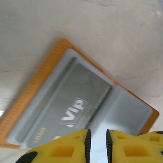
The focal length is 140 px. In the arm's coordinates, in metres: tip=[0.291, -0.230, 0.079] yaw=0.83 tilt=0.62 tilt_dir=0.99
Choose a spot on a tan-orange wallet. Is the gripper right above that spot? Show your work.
Tan-orange wallet: pixel (49, 64)
Where the gripper would land: (66, 104)
Gap right in the picture ~ -0.010 m
Gap up in the picture ~ 0.039 m
Picture right, in the arm's axes = (cos(yaw), sin(yaw)) = (cos(0.83), sin(0.83)) = (0.675, 0.738)
Picture up, in the arm's axes = (-sin(yaw), cos(yaw)) = (-0.738, 0.675)
Move = gap right * picture right + gap up * picture up = -0.010 * (0.675, 0.738) + 0.039 * (-0.738, 0.675) = (-0.036, 0.019) m
Goal = tip + move = (0.291, -0.230) + (-0.036, 0.019) = (0.255, -0.211) m
Distance to move = sqrt((-0.036)**2 + 0.019**2) = 0.041 m
Lined up (within 0.02 m)? 0.041 >= 0.02, so no
